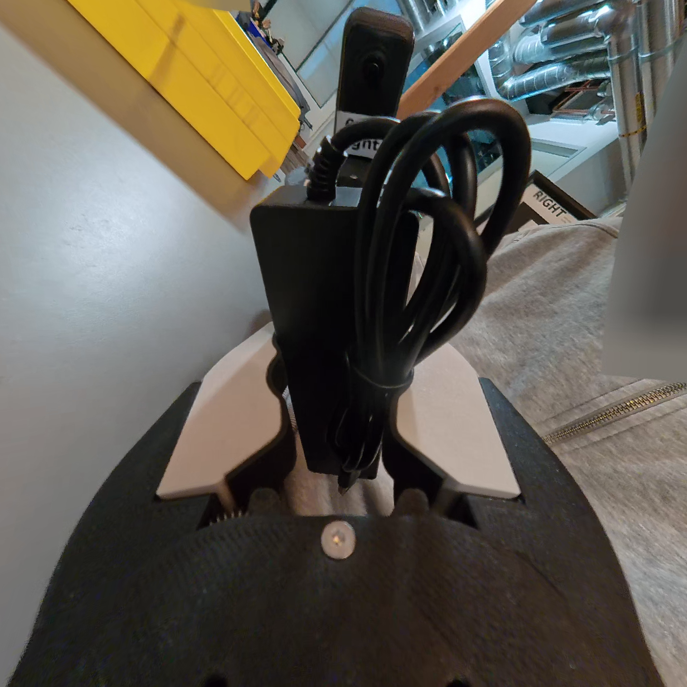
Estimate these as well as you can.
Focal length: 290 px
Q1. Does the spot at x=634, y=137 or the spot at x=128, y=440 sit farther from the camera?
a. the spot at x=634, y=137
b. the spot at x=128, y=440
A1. a.

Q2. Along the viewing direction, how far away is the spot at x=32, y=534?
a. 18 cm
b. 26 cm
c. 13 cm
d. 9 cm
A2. d.

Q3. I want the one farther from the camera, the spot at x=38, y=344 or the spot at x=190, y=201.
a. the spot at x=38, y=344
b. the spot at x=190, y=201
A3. b.

